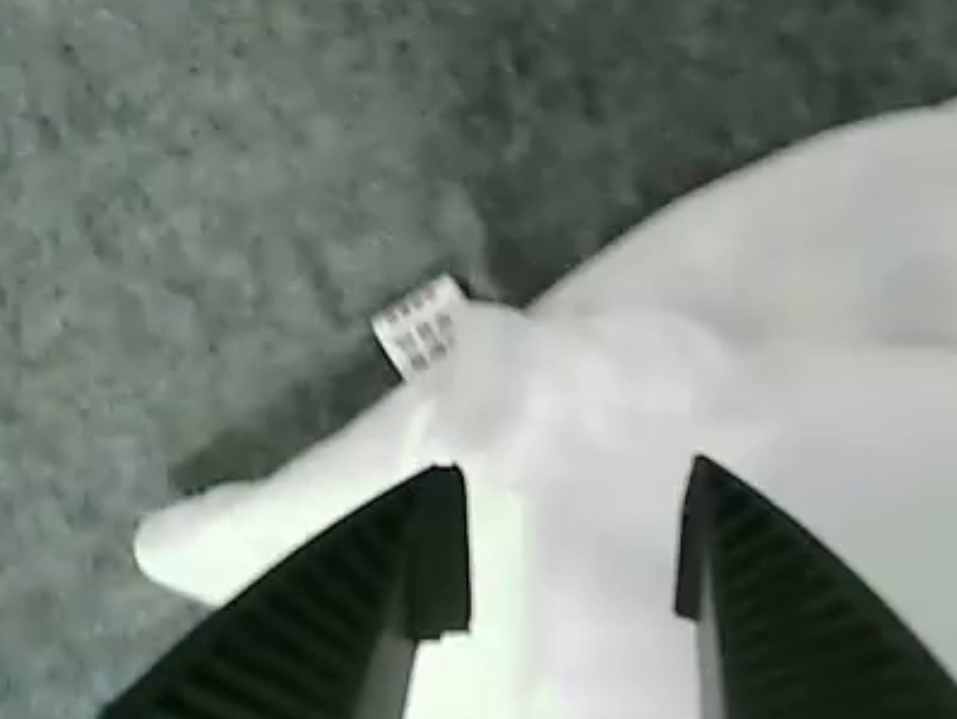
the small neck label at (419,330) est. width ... 0.6 in.
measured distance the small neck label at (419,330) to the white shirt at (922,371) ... 2.9 in.
